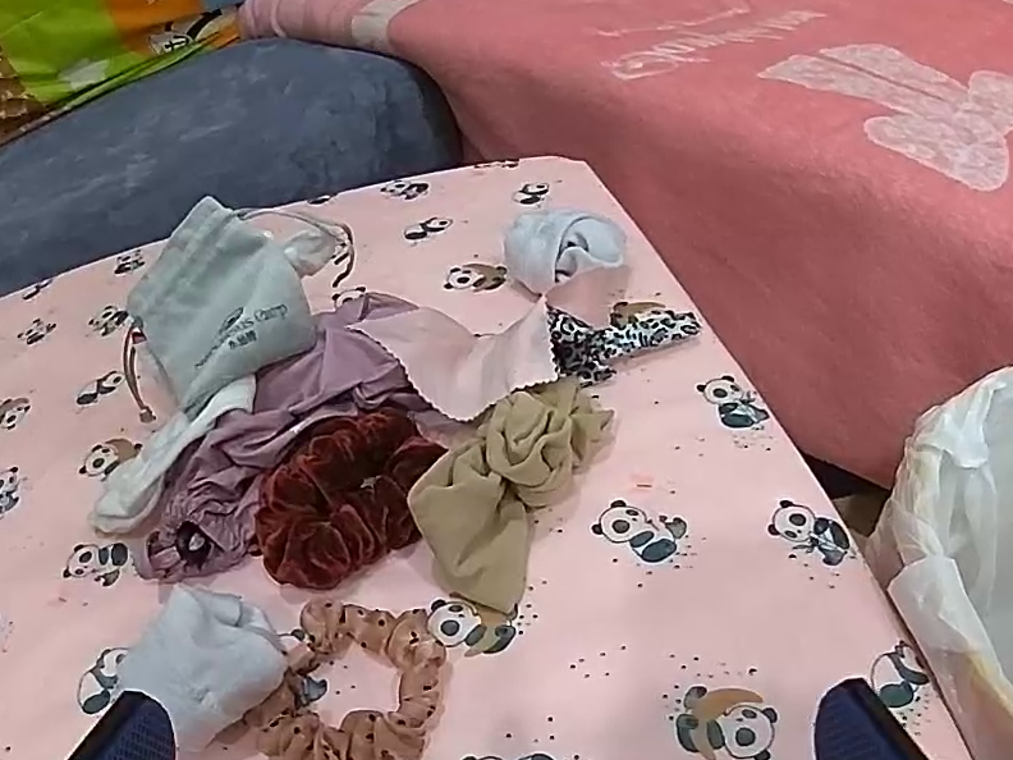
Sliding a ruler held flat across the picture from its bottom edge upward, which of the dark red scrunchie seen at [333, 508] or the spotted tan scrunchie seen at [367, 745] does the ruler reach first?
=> the spotted tan scrunchie
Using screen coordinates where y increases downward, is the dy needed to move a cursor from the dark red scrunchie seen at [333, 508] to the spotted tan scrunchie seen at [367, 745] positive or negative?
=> positive
